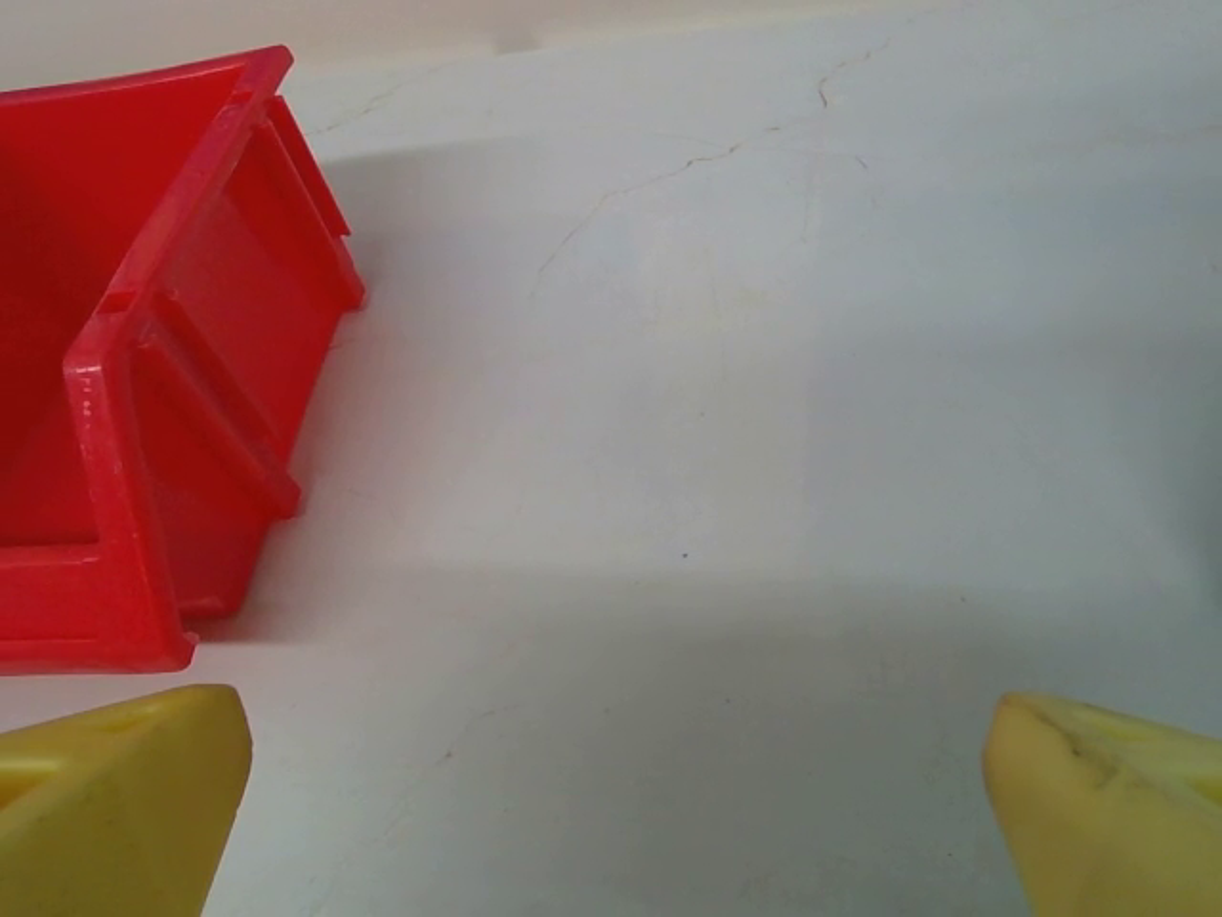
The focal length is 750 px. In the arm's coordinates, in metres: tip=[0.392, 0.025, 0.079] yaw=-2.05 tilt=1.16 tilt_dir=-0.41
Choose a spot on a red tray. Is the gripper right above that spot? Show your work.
Red tray: pixel (180, 281)
Going straight down, the gripper lands at: (668, 851)
Gap right in the image ≈ -0.103 m
Gap up in the image ≈ 0.108 m
Image right, in the arm's axes = (cos(yaw), sin(yaw)) = (cos(-2.05), sin(-2.05)) = (-0.461, -0.887)
Image up, in the arm's axes = (-sin(yaw), cos(yaw)) = (0.887, -0.461)
Move = gap right · image right + gap up · image up = -0.103 · (-0.461, -0.887) + 0.108 · (0.887, -0.461) = (0.143, 0.042) m
New position = tip + move = (0.392, 0.025) + (0.143, 0.042) = (0.535, 0.067) m
Length of the move = √(0.143² + 0.042²) = 0.149 m
Lined up (within 0.02 m)? 0.149 ≥ 0.02, so no
